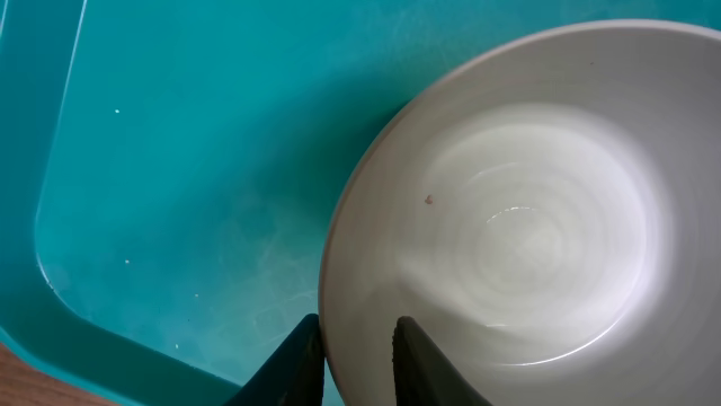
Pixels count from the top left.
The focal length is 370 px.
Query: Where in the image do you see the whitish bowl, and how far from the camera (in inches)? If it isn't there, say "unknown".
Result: (508, 203), 5 in
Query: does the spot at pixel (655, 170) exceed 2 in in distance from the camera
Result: yes
